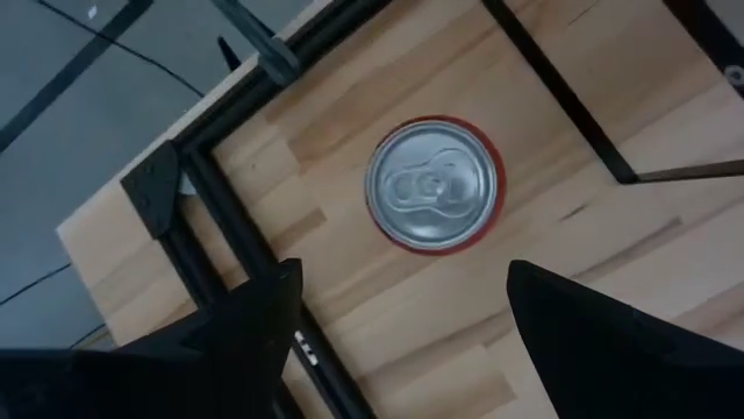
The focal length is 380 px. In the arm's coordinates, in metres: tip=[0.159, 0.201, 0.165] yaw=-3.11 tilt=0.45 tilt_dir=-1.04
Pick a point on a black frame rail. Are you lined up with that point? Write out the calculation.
Black frame rail: at (181, 156)
Where the gripper would land: (443, 249)
Error right in the image ~ -0.204 m
Error up in the image ~ 0.075 m
Image right, in the arm's axes = (cos(yaw), sin(yaw)) = (cos(-3.11), sin(-3.11)) = (-1.000, -0.032)
Image up, in the arm's axes = (-sin(yaw), cos(yaw)) = (0.032, -1.000)
Move = error right * image right + error up * image up = -0.204 * (-1.000, -0.032) + 0.075 * (0.032, -1.000) = (0.206, -0.068) m
Goal = tip + move = (0.159, 0.201) + (0.206, -0.068) = (0.365, 0.133) m
Length of the move = sqrt(0.206**2 + (-0.068)**2) = 0.217 m
Lined up (within 0.02 m)? 0.217 >= 0.02, so no
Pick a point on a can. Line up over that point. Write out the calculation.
Can: at (435, 179)
Where the gripper would land: (443, 249)
Error right in the image ~ 0.004 m
Error up in the image ~ 0.035 m
Image right, in the arm's axes = (cos(yaw), sin(yaw)) = (cos(-3.11), sin(-3.11)) = (-1.000, -0.032)
Image up, in the arm's axes = (-sin(yaw), cos(yaw)) = (0.032, -1.000)
Move = error right * image right + error up * image up = 0.004 * (-1.000, -0.032) + 0.035 * (0.032, -1.000) = (-0.003, -0.035) m
Goal = tip + move = (0.159, 0.201) + (-0.003, -0.035) = (0.156, 0.166) m
Length of the move = sqrt((-0.003)**2 + (-0.035)**2) = 0.035 m
Lined up to begin with (within 0.02 m)? 0.035 >= 0.02, so no
